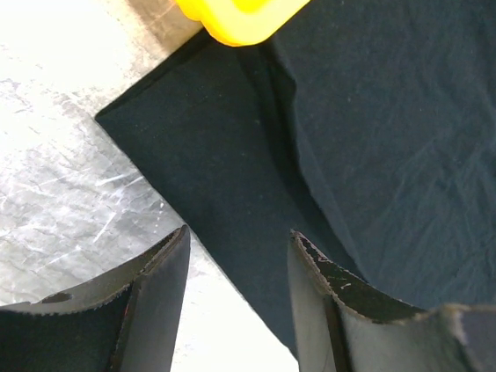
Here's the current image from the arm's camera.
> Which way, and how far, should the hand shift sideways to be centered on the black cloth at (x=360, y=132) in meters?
0.092 to the right
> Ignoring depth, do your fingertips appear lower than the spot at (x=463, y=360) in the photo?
no
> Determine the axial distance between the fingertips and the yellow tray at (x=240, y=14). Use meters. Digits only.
0.063
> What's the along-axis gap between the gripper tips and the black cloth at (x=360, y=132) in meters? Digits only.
0.137
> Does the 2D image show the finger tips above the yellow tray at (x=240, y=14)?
no
